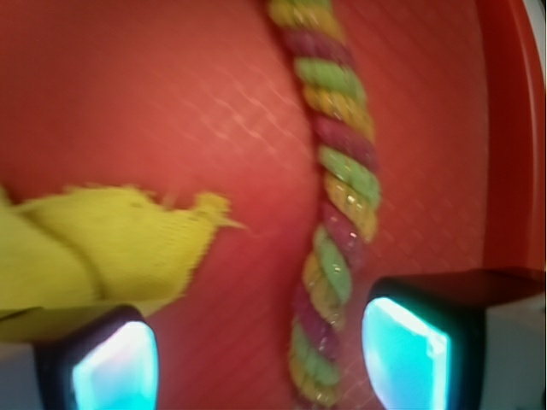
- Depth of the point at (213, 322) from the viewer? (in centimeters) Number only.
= 10.5
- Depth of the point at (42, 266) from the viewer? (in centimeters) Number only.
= 9.2
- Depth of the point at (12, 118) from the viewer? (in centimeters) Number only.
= 9.4
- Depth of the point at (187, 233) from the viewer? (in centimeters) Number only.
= 9.6
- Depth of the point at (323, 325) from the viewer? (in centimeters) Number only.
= 8.9
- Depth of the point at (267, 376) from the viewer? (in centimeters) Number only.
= 10.8
